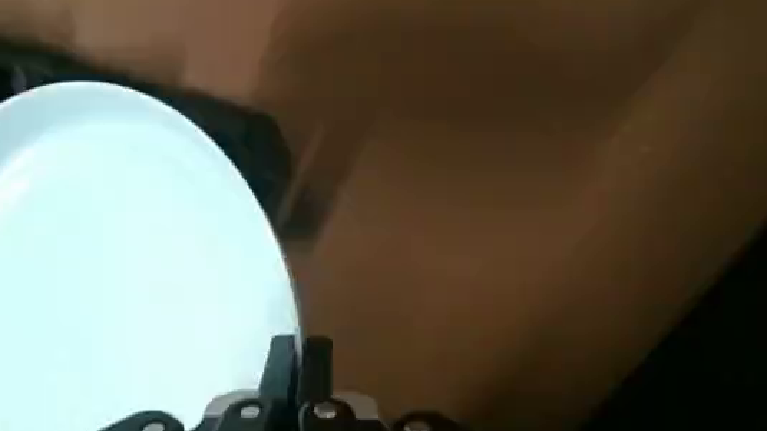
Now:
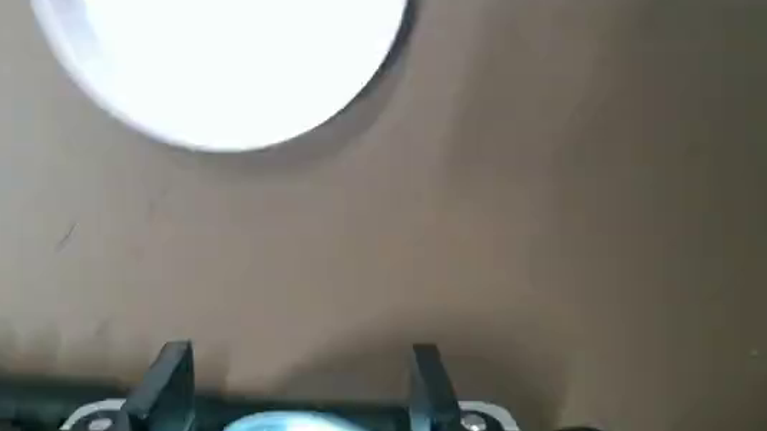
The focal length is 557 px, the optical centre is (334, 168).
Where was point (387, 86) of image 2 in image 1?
out of view
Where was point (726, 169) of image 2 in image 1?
out of view
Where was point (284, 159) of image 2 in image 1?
out of view
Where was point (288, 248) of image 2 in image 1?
out of view
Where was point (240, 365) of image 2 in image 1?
[75, 38]
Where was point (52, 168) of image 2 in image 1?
out of view
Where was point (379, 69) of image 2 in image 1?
out of view
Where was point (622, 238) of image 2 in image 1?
out of view
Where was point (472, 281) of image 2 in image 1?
out of view
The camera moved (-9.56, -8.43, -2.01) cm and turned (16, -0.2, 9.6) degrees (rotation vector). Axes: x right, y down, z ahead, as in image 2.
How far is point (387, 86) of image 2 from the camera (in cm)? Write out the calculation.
In image 1: out of view, so can't triangulate
Depth by eye ≈ 32.6 cm
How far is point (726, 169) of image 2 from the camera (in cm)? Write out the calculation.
In image 1: out of view, so can't triangulate
Depth by eye ≈ 39.1 cm
